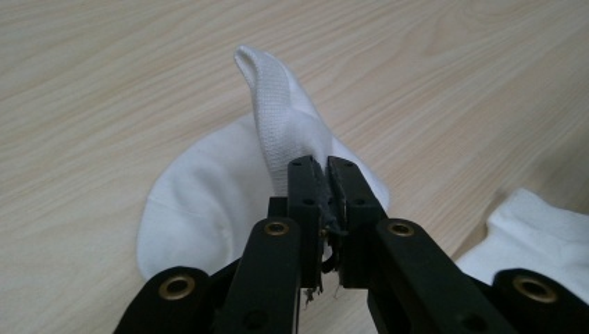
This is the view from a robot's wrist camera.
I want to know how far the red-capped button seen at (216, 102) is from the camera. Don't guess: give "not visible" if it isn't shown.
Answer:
not visible
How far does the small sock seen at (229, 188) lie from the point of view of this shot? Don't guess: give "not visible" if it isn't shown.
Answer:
15.9cm.
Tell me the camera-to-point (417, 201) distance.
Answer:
17.1cm.
